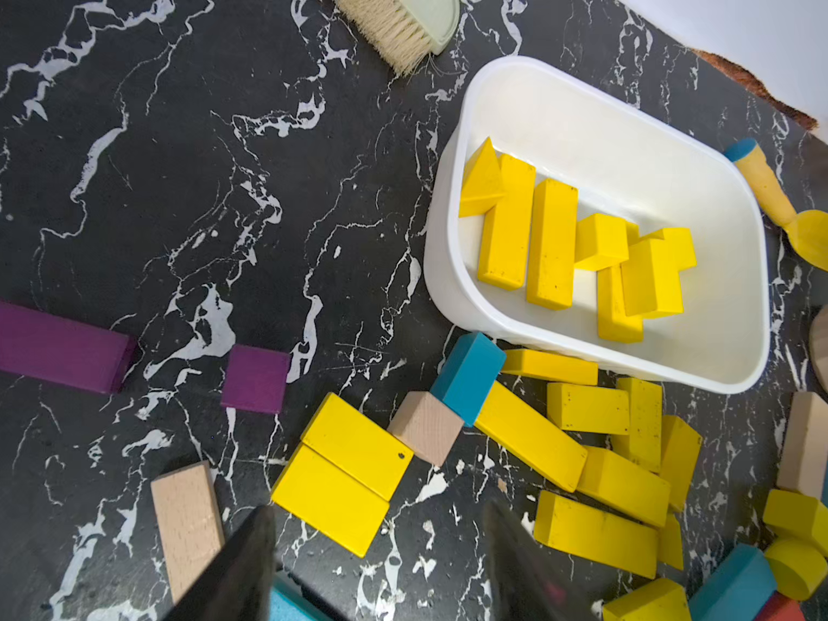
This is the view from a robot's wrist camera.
> Getting the white tub at 606,140 to the flat yellow block at 341,474 means moving it which way on screen, right or left?
left
> The white tub at 606,140 is the destination. Which way should the beech cube at 425,430 be pushed: left or right?
right
> Along the gripper's pointing axis, does a displacement of 20 cm leave the fingertips short of the plane level with the flat yellow block at 341,474? Write 1 for yes and 0 for no.
0
> Ignoring horizontal offset, is the white tub at 606,140 down or up from the flat yellow block at 341,474 in the frame?
up
